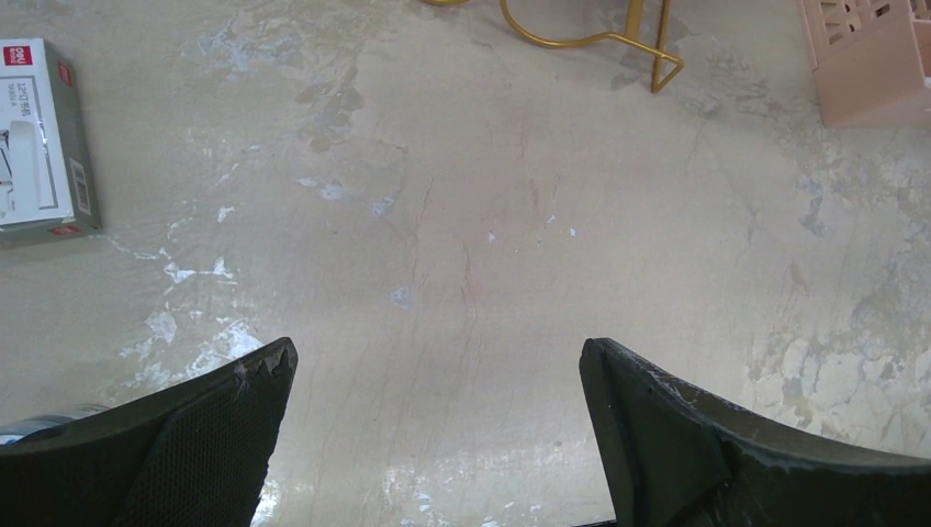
**whats the distance gripper tips -> the white box at pixel column 44, row 144
A: 279 millimeters
B: 183 millimeters
C: 425 millimeters**
A

